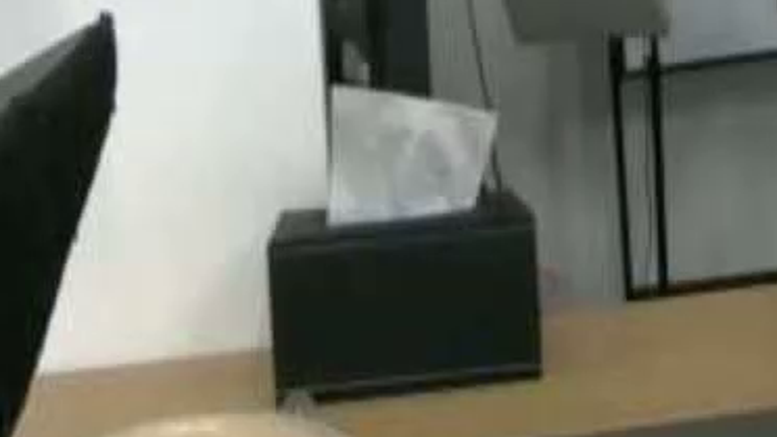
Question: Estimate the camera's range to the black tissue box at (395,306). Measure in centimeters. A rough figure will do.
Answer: 74 cm

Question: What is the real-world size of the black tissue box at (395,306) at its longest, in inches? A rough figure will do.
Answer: 8 in

